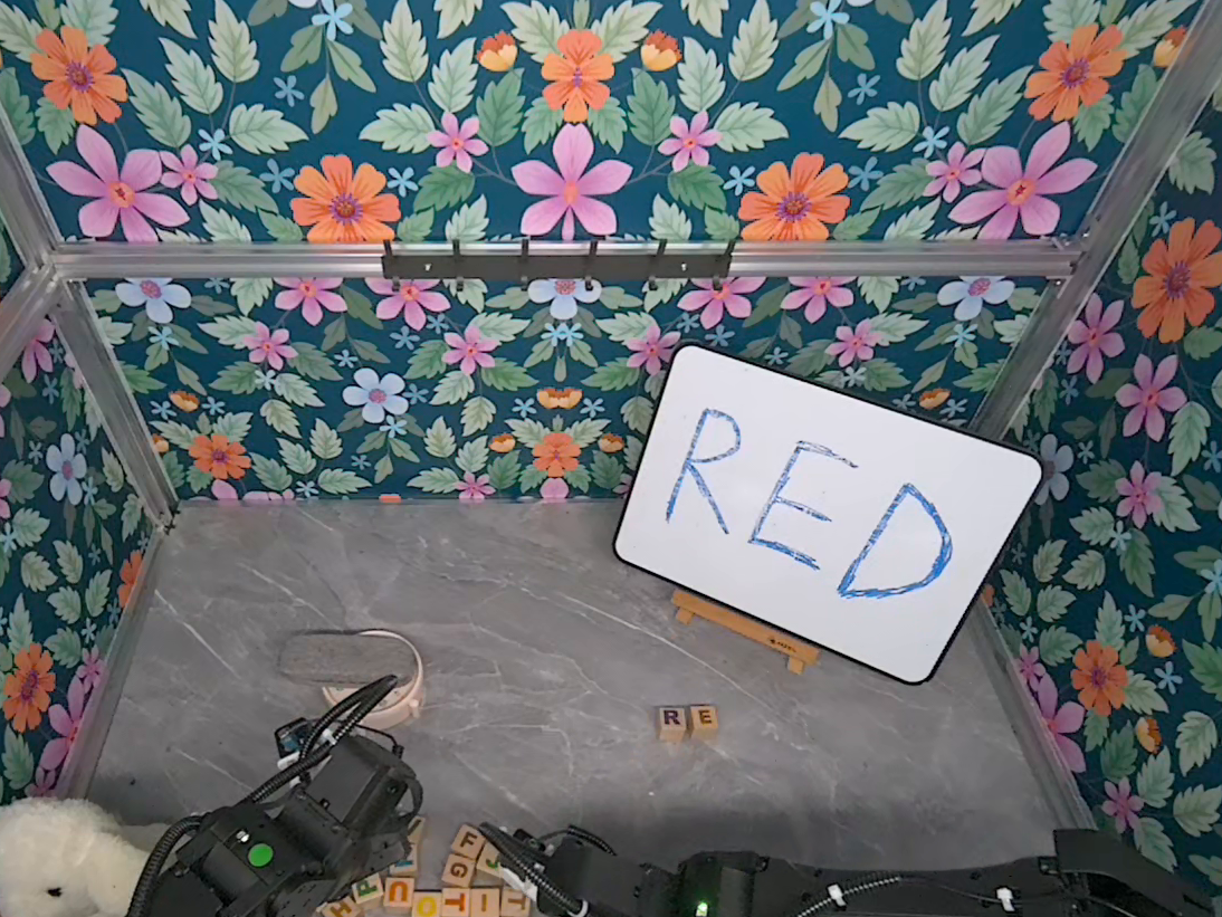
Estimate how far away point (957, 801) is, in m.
0.937
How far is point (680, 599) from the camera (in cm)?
106.6
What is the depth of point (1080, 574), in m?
0.987
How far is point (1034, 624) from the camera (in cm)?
107.8
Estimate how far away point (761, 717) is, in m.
1.003
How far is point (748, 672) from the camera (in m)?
1.050
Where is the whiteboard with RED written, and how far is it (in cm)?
(869, 534), 93.6 cm
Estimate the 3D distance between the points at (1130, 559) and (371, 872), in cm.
88.1
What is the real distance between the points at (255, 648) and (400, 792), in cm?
52.8
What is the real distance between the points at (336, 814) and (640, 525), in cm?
60.7
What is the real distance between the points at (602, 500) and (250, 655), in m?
0.560
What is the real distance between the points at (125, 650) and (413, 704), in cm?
44.1
